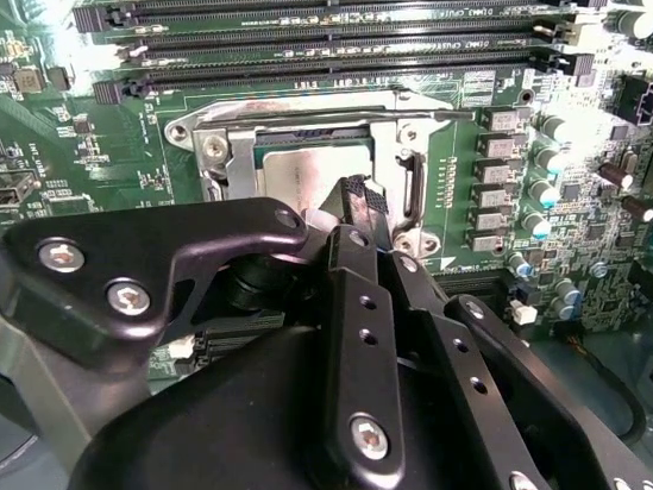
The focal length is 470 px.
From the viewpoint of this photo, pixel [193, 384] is 72 mm away.
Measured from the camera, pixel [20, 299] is 69 mm away.
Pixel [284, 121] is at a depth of 163 mm.
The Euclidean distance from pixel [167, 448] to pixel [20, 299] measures 32 mm.
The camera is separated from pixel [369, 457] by 65 mm.
